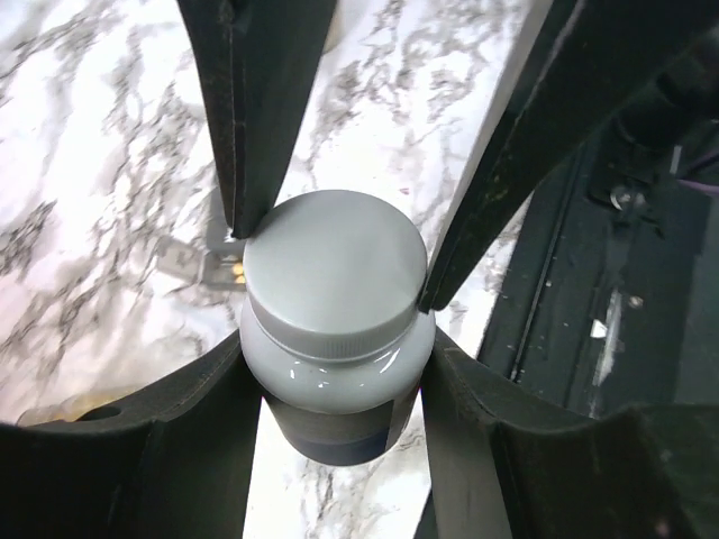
Which of the small dark bottle located at (333,421) and the black rail located at (629,281) is the camera farther from?
the black rail
Between the pale grey cap located at (333,270) and the spot at pixel (510,363), what's closest to the camera?
the pale grey cap located at (333,270)
The black rail located at (629,281) and the small dark bottle located at (333,421): distance?
about 14.4 inches
Estimate how far the spot at pixel (651,207) lies from the pale grey cap located at (333,270) in the physical scene.
about 16.7 inches
how far is it the spot at pixel (566,142) to the spot at pixel (301,49)
about 1.9 inches
Could you tell me how far apart the spot at pixel (384,310) and the spot at pixel (510,363) really are?
about 11.9 inches
What's the range from the camera to the spot at pixel (326,82)?
about 17.0 inches
